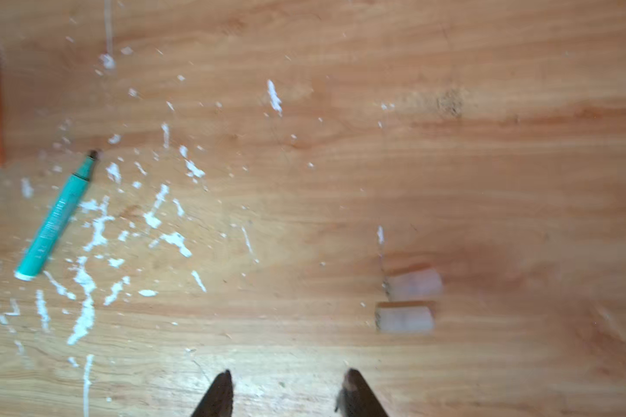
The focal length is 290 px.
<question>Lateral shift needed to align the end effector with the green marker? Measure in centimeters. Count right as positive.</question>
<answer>-20.3</answer>
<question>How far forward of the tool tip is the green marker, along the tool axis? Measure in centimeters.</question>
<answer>17.4</answer>
